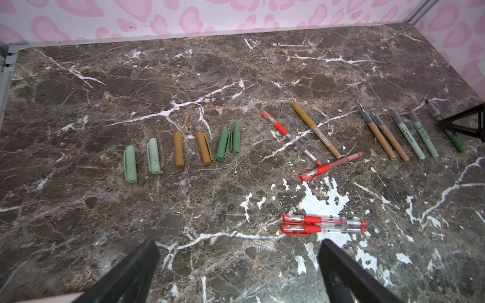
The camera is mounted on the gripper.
Prompt: Tell me how far the end effector's fingertips are from the tan pen at <298, 109>. Roughly is fine. Tell me briefly.
Response: 327 millimetres, roughly.

